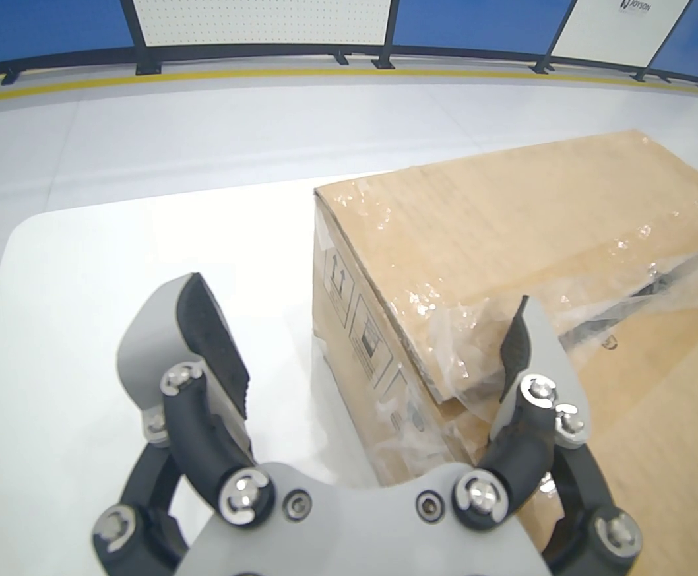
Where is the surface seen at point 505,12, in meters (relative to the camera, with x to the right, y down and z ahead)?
(1.105, -1.969, 2.053)

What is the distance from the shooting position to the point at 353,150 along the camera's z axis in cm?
152.9

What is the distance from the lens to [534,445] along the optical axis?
0.066m

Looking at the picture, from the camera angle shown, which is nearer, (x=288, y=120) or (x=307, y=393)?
(x=307, y=393)

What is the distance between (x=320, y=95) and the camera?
1808 mm

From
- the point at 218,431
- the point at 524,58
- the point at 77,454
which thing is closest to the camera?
the point at 218,431

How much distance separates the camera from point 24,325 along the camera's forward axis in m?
0.269

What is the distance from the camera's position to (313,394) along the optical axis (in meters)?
0.262

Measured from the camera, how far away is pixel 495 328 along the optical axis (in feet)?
0.383

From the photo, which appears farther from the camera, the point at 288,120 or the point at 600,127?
the point at 600,127

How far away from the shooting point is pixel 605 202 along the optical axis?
179 millimetres

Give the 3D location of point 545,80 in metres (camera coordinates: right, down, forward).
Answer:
(1.596, -1.703, 2.391)

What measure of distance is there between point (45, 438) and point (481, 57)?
3.076 meters

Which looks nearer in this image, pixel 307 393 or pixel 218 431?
pixel 218 431

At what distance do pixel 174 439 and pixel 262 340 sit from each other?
0.218 metres

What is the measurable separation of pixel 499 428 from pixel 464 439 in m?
0.028

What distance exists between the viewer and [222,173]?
134.3cm

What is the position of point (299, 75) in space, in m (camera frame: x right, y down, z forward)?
(-0.314, -1.325, 1.923)

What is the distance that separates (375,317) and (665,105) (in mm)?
4254

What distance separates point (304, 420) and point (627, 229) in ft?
0.830

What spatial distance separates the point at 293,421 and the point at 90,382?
16.6 centimetres

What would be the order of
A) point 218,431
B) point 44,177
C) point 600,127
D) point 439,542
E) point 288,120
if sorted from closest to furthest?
1. point 439,542
2. point 218,431
3. point 44,177
4. point 288,120
5. point 600,127

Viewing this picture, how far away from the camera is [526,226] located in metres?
0.156
